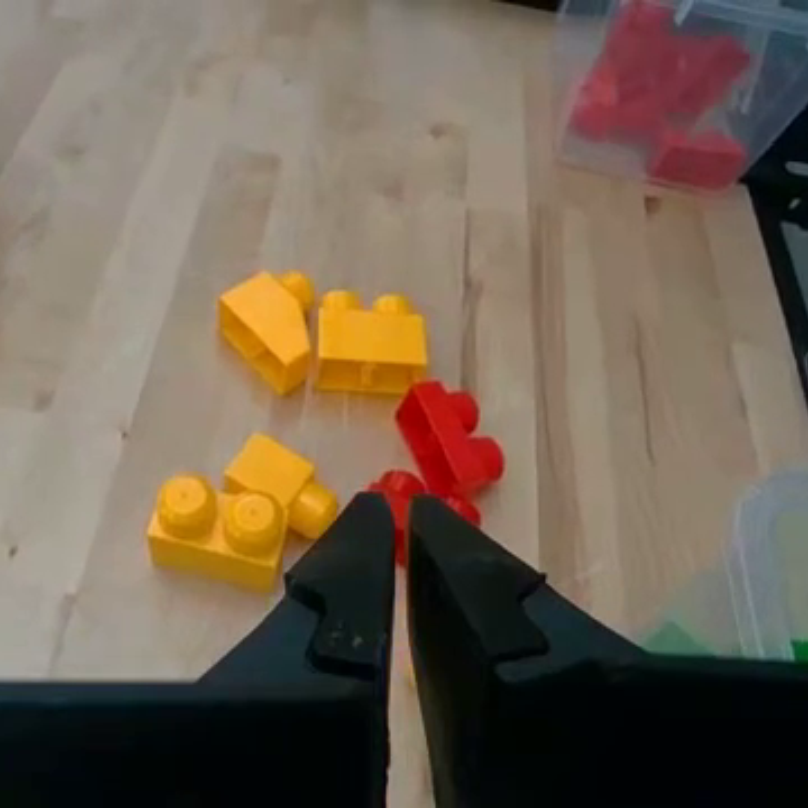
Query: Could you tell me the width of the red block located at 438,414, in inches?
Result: Maybe 1.7 inches.
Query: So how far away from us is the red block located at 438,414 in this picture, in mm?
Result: Somewhere near 403 millimetres.
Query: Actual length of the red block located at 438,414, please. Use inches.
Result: About 2.7 inches, I think.
